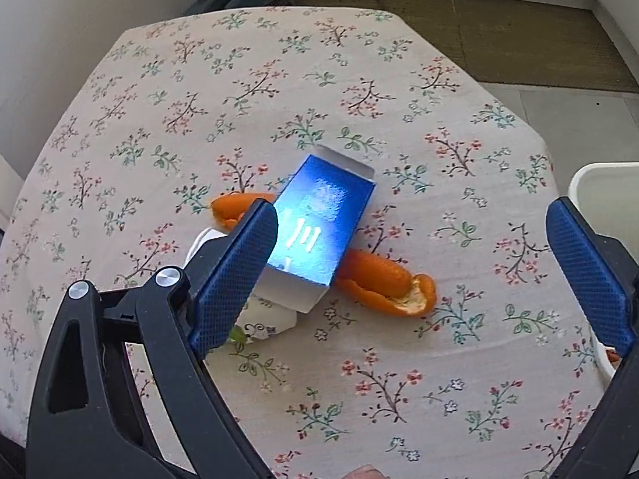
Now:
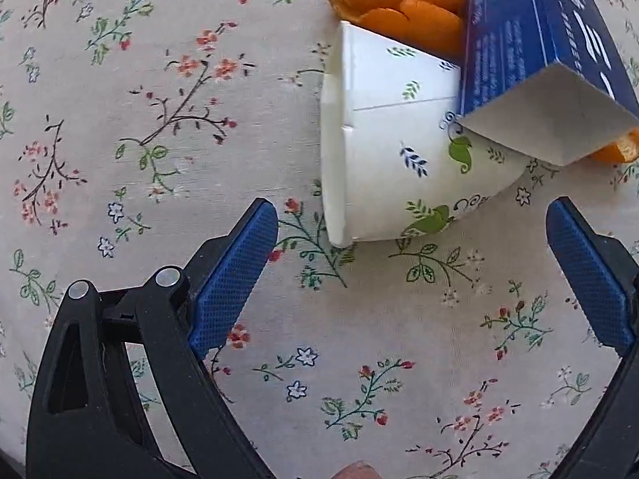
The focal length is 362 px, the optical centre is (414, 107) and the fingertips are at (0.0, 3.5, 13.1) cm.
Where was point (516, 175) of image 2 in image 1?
[291, 319]
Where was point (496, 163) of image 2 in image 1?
[266, 307]
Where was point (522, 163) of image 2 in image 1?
[290, 312]
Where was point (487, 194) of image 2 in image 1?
[272, 326]
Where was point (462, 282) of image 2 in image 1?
[273, 380]
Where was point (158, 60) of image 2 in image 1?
[137, 239]
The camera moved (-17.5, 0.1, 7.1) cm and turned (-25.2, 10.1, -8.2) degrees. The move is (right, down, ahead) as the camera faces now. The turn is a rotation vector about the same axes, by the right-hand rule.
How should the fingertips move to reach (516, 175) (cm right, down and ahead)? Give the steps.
Match in image 1: (291, 319)
Lens distortion: too large to triangulate
Depth by eye ≈ 14.5 cm
Right of the camera ≈ 4.3 cm
Down from the camera ≈ 2.8 cm
Offset = (right, down, depth) − fingertips = (4.3, 2.8, 14.5) − (0.0, 3.5, 13.1) = (4.3, -0.7, 1.4) cm
Between the fingers? no
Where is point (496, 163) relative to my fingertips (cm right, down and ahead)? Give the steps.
Match in image 1: (266, 307)
Lens distortion: too large to triangulate
Depth by eye ≈ 13.6 cm
Right of the camera ≈ 3.2 cm
Down from the camera ≈ 2.2 cm
Offset = (right, down, depth) − fingertips = (3.2, 2.2, 13.6) − (0.0, 3.5, 13.1) = (3.2, -1.3, 0.5) cm
Between the fingers? maybe
